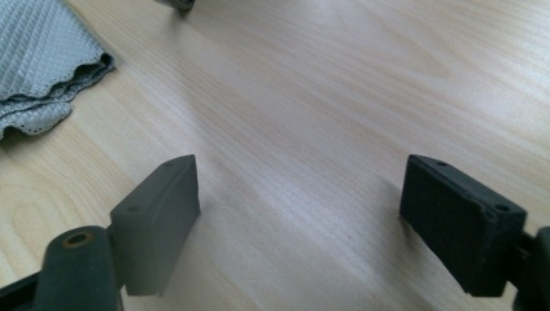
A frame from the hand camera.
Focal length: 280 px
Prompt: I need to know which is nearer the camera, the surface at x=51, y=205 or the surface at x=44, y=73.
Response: the surface at x=51, y=205

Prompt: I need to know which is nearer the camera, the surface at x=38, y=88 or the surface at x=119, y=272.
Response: the surface at x=119, y=272

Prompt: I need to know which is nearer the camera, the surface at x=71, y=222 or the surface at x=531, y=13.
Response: the surface at x=71, y=222

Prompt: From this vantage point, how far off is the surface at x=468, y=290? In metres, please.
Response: about 0.065 m

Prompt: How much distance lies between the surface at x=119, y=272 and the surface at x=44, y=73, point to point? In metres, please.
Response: about 0.111 m

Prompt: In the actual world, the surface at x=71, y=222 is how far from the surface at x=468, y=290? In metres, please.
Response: about 0.124 m

